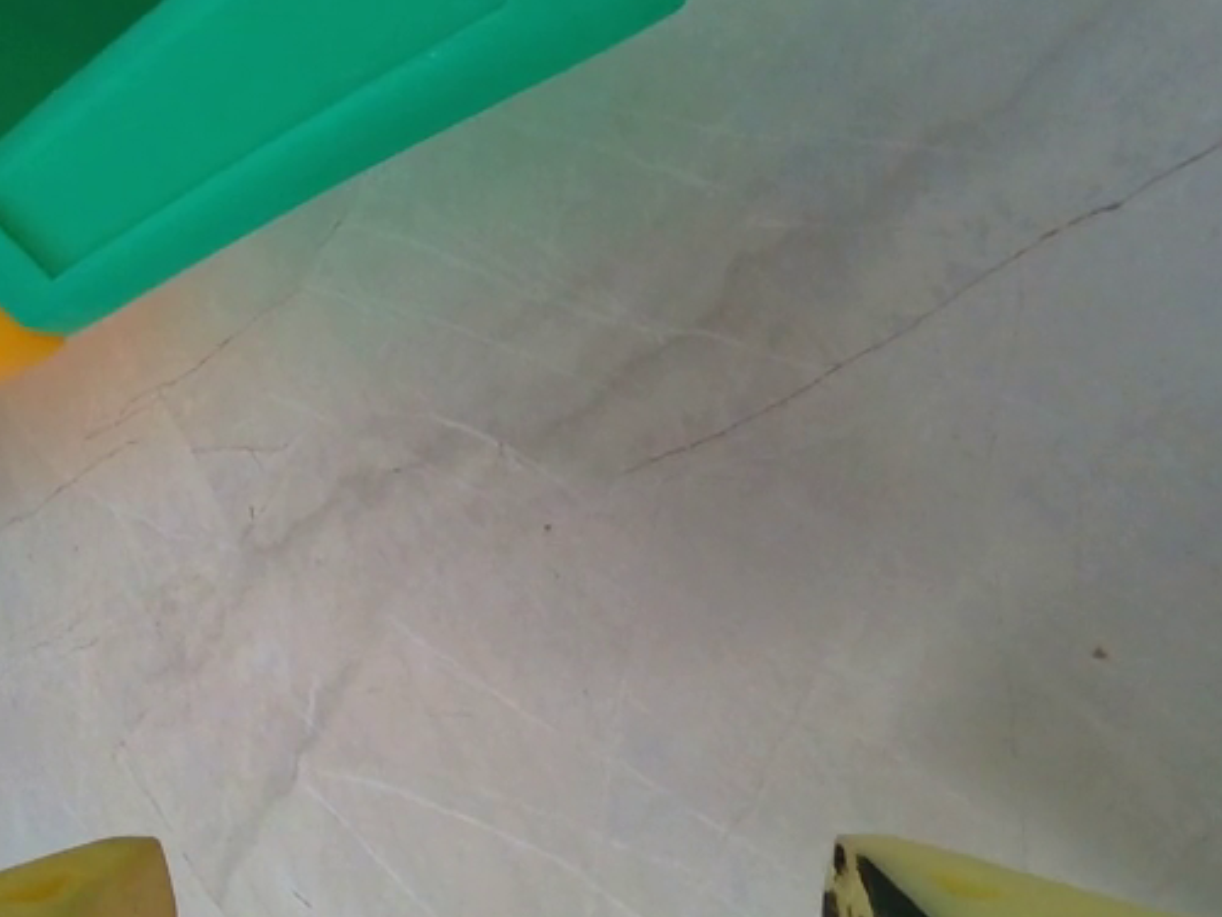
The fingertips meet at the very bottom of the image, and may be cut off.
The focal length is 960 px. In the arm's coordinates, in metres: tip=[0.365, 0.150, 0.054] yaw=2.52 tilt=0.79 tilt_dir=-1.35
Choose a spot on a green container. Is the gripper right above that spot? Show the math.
Green container: at (84, 113)
Spot straight below the gripper: (685, 798)
Offset right in the picture ≈ -0.061 m
Offset up in the picture ≈ 0.093 m
Picture right, in the arm's axes = (cos(yaw), sin(yaw)) = (cos(2.52), sin(2.52)) = (-0.813, 0.582)
Picture up, in the arm's axes = (-sin(yaw), cos(yaw)) = (-0.582, -0.813)
Move = offset right × picture right + offset up × picture up = -0.061 × (-0.813, 0.582) + 0.093 × (-0.582, -0.813) = (-0.005, -0.111) m
Target = tip + move = (0.365, 0.150) + (-0.005, -0.111) = (0.360, 0.039) m
Distance to move = √((-0.005)² + (-0.111)²) = 0.111 m
Lined up (within 0.02 m)? 0.111 ≥ 0.02, so no
